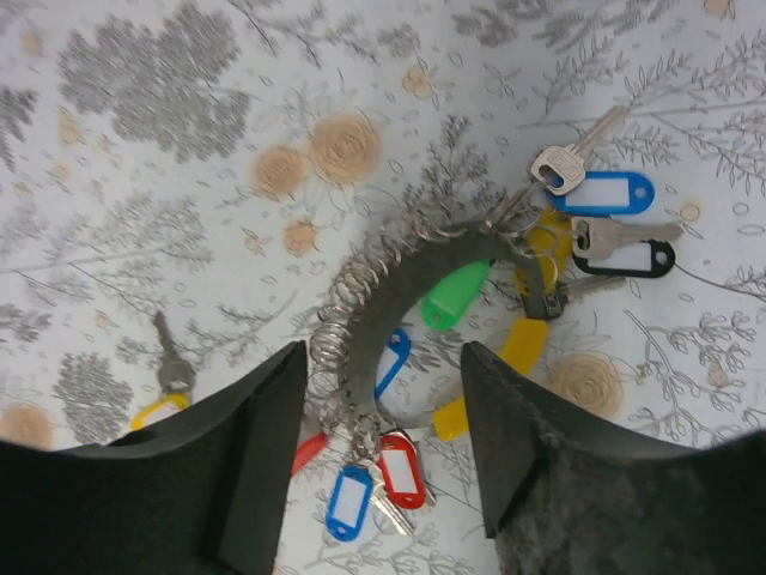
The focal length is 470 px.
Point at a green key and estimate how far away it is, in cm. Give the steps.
Position in the image: (445, 304)
Edge pixels: (429, 326), (474, 262)
Size in the image = sqrt((474 - 429)^2 + (326 - 262)^2) = 78 px
Actual size ≈ 4.1 cm
Depth = focal length * actual size / size in the image = 470 * 4.1 / 78 = 24.7 cm
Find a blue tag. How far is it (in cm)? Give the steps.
Position in the image: (607, 192)
Edge pixels: (602, 171), (602, 216)
Size in the image = 216 - 171 = 45 px
Actual size ≈ 2.2 cm
Depth = focal length * actual size / size in the image = 470 * 2.2 / 45 = 23.0 cm
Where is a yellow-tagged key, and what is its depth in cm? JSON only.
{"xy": [528, 336], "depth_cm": 23.4}
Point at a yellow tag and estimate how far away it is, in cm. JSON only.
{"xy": [165, 406], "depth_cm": 29.1}
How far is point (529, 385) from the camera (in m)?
0.10
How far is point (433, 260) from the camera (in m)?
0.25
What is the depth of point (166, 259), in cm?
28.3
